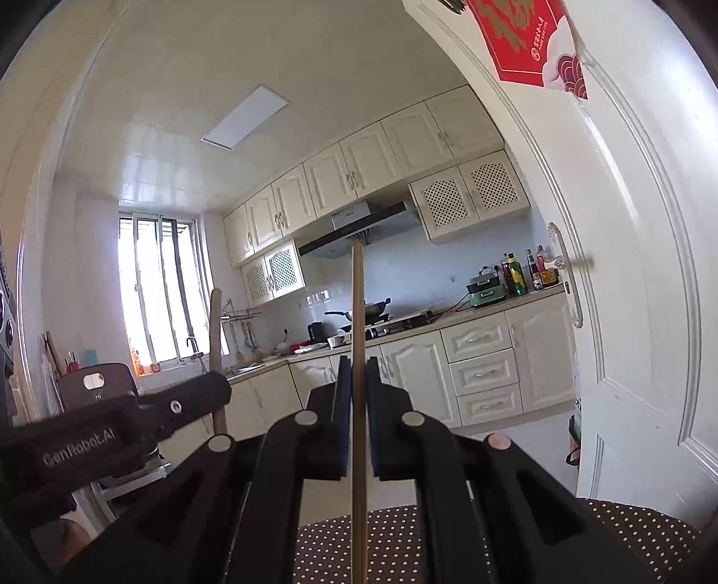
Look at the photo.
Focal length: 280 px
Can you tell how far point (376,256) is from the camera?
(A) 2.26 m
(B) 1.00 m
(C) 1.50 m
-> (A)
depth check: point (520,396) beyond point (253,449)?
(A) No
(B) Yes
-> (B)
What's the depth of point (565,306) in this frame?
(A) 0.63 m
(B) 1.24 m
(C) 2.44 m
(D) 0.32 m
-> (B)
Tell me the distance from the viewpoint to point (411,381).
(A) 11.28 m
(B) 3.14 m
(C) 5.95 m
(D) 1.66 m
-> (D)
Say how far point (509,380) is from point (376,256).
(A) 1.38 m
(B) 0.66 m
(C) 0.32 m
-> (A)
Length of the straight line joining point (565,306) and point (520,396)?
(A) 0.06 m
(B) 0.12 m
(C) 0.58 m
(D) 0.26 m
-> (C)
